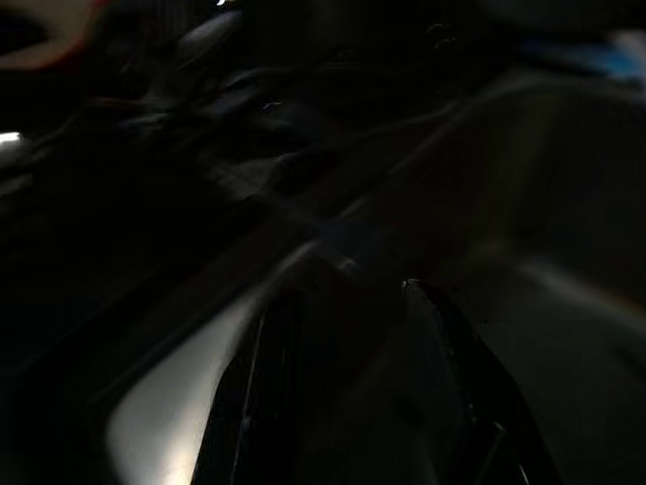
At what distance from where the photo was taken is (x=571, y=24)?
27.8 cm

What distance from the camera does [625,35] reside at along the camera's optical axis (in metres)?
0.28

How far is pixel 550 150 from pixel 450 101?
0.334ft

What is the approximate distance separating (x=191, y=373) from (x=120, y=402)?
2.4 cm

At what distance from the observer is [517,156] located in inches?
12.25

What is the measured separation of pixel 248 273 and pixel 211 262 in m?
0.02

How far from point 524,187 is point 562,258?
0.09 metres

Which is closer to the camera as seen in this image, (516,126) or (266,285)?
(266,285)

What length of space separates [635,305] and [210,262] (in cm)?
37.2

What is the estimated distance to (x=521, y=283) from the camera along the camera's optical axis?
0.39m

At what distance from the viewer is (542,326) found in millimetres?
369

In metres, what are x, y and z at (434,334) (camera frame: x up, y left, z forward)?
(-0.021, -0.023, 0.085)

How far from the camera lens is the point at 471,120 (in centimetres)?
28.2

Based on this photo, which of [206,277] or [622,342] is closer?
[206,277]

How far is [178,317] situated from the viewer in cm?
15.8

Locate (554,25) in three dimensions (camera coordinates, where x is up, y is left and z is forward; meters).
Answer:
(0.143, -0.160, 0.282)

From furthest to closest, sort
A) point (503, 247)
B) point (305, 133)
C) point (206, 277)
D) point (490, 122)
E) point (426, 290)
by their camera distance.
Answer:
point (503, 247), point (490, 122), point (305, 133), point (206, 277), point (426, 290)

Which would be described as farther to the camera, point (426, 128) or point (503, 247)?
point (503, 247)

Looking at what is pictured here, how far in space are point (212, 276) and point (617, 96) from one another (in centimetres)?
29.6

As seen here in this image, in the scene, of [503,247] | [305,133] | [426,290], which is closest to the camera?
[426,290]

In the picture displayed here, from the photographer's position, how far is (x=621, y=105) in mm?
281

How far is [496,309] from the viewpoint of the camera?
380 mm

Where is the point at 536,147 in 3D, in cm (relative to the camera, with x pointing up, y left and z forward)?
(6.5, -16.1, 30.7)
